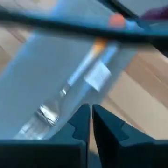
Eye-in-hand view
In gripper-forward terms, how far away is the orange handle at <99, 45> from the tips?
11 cm.
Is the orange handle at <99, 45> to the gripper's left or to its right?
Right.
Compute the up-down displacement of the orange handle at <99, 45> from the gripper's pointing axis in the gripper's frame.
4 cm up.
